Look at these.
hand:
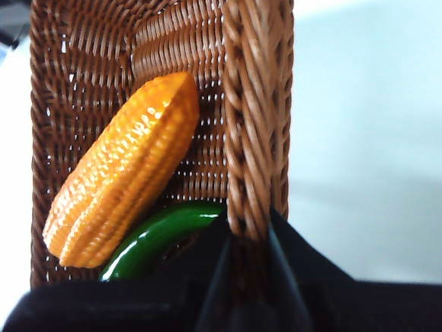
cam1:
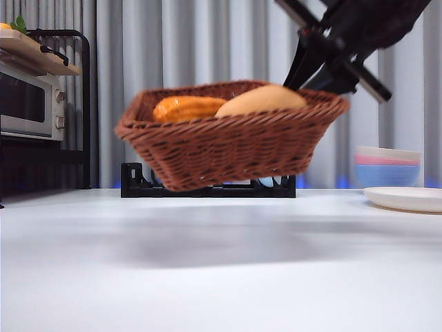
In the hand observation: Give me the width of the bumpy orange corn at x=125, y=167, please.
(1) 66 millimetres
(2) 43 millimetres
(2)
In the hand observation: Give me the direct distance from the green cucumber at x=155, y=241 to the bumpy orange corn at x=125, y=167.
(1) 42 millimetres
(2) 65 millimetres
(1)
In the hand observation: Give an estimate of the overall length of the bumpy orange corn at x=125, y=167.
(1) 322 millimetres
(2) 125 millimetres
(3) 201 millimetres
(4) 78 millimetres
(2)
